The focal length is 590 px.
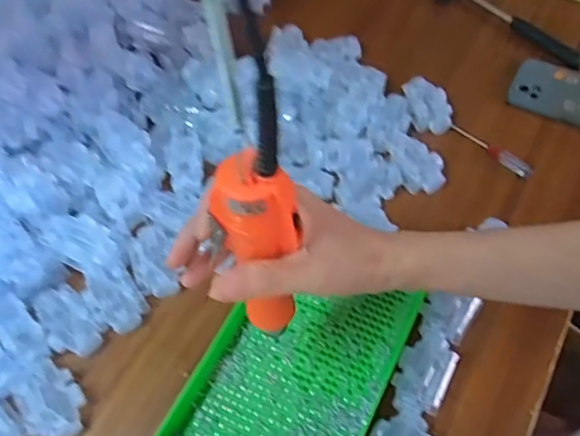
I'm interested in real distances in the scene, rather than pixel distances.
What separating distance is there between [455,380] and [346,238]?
0.707 ft

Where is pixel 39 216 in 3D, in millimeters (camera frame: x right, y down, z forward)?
(-234, -1, 573)

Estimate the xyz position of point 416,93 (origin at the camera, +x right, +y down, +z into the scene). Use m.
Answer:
(0.140, -0.138, 0.644)

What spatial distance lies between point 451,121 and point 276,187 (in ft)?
1.311

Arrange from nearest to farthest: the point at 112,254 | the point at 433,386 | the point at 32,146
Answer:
the point at 433,386, the point at 112,254, the point at 32,146

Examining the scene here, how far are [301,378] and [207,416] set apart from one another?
8.3 centimetres

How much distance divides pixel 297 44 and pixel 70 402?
1.463 feet

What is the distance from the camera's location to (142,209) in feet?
1.935

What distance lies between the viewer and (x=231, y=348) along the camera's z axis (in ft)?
1.710

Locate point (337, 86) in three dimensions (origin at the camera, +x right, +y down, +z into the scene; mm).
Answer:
(53, -146, 657)

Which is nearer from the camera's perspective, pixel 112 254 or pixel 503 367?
pixel 503 367

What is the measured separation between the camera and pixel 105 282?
0.554m

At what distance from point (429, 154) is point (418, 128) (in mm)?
51

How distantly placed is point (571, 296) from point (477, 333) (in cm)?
13.3

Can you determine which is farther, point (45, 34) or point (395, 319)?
point (45, 34)

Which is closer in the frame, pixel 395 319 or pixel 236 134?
pixel 395 319

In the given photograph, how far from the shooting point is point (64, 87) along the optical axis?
64.7 cm

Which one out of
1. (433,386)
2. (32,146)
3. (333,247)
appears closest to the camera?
(333,247)

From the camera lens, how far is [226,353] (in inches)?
20.43

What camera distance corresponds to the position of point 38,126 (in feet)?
2.066

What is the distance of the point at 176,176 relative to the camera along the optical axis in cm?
60.3

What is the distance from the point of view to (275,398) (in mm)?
494

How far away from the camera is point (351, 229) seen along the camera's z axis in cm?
36.2
